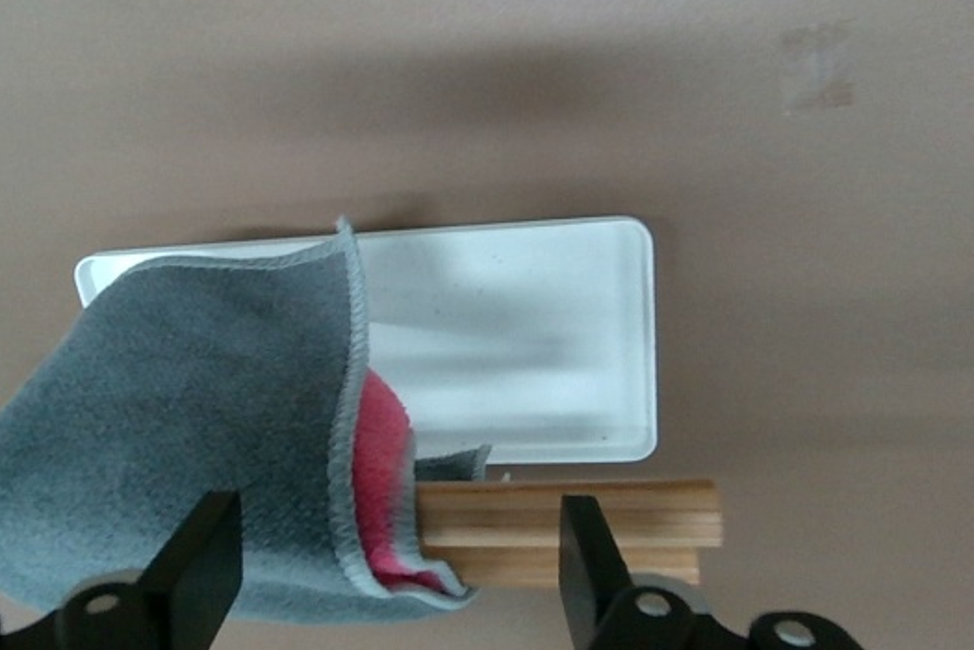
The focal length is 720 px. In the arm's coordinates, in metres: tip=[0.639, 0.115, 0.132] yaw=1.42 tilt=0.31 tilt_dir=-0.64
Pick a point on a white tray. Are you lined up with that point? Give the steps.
White tray: pixel (511, 329)
Going straight down, the gripper lands at: (405, 504)
Error right in the picture ≈ 0.017 m
Error up in the picture ≈ -0.021 m (measured in the arm's xy plane; from this camera angle, the point appears above the landing spot)
Picture right, in the arm's axes = (cos(yaw), sin(yaw)) = (cos(1.42), sin(1.42)) = (0.150, 0.989)
Picture up, in the arm's axes = (-sin(yaw), cos(yaw)) = (-0.989, 0.150)
Move = error right · picture right + error up · picture up = 0.017 · (0.150, 0.989) + (-0.021) · (-0.989, 0.150) = (0.023, 0.014) m
Goal = tip + move = (0.639, 0.115) + (0.023, 0.014) = (0.662, 0.129) m
Length of the move = √(0.023² + 0.014²) = 0.027 m
Lined up (within 0.02 m)? 0.027 ≥ 0.02, so no
